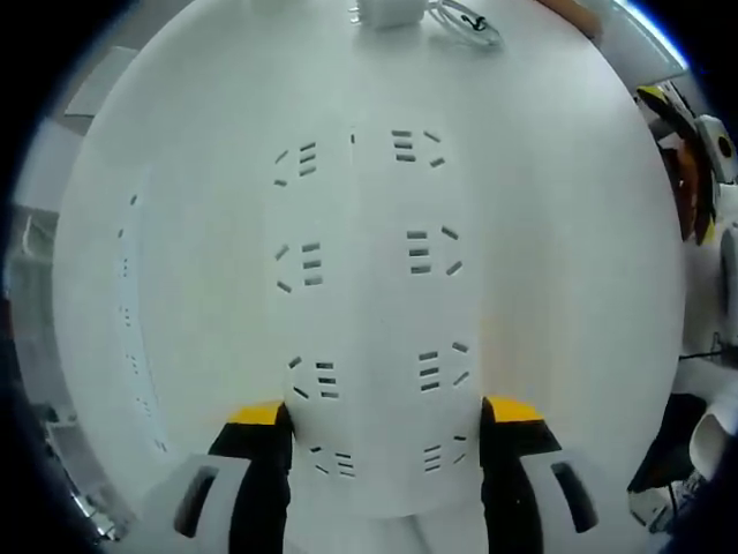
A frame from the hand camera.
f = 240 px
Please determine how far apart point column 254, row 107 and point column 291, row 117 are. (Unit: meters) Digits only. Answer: 0.037
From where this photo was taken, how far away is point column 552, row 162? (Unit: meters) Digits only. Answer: 0.111
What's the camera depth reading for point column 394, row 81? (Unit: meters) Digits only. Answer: 0.109
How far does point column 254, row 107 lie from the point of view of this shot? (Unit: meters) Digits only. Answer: 0.114
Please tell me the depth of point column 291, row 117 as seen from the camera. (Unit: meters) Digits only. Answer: 0.113
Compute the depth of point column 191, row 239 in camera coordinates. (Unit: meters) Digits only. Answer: 0.116
